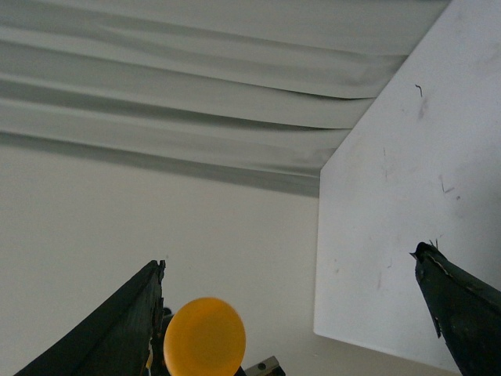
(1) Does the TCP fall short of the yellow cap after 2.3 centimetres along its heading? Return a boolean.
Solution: False
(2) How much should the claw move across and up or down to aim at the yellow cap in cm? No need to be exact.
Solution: You'd go 3 centimetres left and 6 centimetres down.
